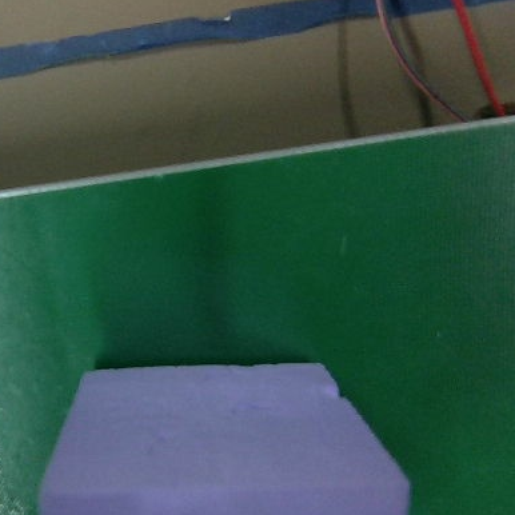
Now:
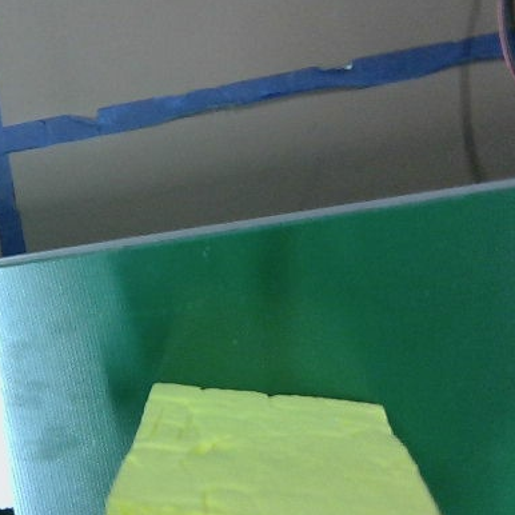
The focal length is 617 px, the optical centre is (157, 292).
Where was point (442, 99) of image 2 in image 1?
[320, 56]
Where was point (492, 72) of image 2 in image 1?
[369, 31]
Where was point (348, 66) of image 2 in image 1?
[227, 17]
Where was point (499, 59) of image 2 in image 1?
[375, 17]
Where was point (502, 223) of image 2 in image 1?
[360, 179]
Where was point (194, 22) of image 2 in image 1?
out of view
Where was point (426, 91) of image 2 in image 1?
[304, 47]
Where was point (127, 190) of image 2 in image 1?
out of view
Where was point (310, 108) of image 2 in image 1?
[189, 61]
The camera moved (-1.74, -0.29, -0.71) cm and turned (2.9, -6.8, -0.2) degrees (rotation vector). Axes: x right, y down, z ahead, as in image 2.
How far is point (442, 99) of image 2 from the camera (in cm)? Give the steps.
In image 1: (320, 56)
Lens distortion: small
Corrected for the turn = (320, 56) rotated by (-2.9, 6.8, 0.2) degrees = (398, 83)
Disparity in x = 398 - 442 = -44 px
Pixels from centre = 398 - 157 = 241 px
Depth = (focal length × move right - pixels from centre × move ahead) / disparity = (617 × (-1.74) - 241 × (-0.71)) / (-44) = (-1073.58 - (-171.11)) / (-44) = -902.47 / (-44) = 20.5 cm
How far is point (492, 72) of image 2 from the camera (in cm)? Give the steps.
In image 1: (369, 31)
Lens distortion: small
Corrected for the turn = (369, 31) rotated by (-2.9, 6.8, 0.2) degrees = (450, 56)
Disparity in x = 450 - 492 = -42 px
Pixels from centre = 450 - 157 = 293 px
Depth = (focal length × move right - pixels from centre × move ahead) / disparity = (617 × (-1.74) - 293 × (-0.71)) / (-42) = (-1073.58 - (-208.03)) / (-42) = -865.55 / (-42) = 20.6 cm
